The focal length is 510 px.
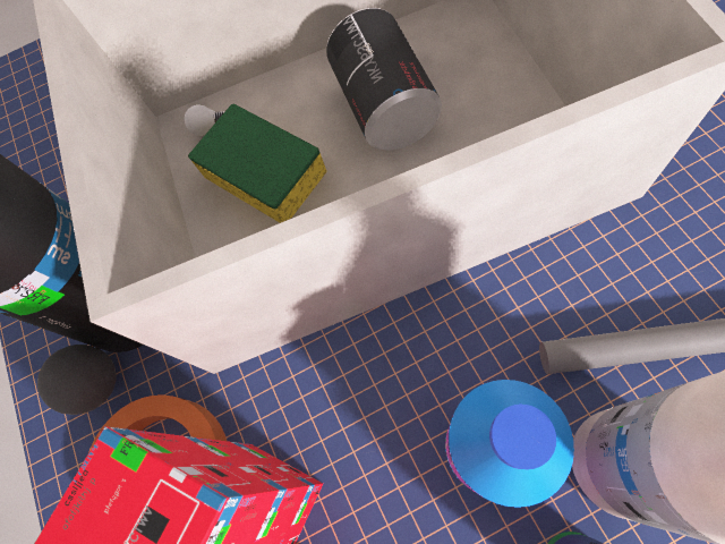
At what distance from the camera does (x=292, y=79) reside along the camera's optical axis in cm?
53.7

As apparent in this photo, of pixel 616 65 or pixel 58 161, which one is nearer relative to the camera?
pixel 616 65

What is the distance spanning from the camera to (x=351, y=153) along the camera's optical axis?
49.5 cm

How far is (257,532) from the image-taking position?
0.900 ft

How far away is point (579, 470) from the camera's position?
360 millimetres

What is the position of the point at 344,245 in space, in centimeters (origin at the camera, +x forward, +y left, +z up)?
(31.3, 1.1, 1.6)

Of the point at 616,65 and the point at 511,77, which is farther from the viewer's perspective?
the point at 511,77

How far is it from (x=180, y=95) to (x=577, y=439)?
1.597 ft

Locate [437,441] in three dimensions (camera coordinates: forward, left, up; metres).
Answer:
(0.395, -0.058, -0.131)

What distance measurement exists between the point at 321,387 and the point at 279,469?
83 millimetres

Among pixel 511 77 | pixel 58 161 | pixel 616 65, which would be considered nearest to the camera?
pixel 616 65

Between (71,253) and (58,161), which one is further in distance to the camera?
(58,161)

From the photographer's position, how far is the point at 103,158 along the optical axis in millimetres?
359

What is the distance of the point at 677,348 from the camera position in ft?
1.228

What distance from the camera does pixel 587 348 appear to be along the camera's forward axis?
381 millimetres

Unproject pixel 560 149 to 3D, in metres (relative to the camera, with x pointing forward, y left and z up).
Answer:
(0.306, -0.118, 0.073)

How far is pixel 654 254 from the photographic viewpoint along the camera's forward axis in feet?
1.394

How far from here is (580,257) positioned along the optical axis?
432 mm

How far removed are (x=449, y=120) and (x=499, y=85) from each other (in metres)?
0.062

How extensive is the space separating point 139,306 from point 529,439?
21.7 centimetres

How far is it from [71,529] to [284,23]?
0.456 m

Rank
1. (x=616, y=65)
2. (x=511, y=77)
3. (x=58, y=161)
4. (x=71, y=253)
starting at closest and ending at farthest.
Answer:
(x=71, y=253), (x=616, y=65), (x=511, y=77), (x=58, y=161)

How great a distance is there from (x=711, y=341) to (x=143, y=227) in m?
0.425
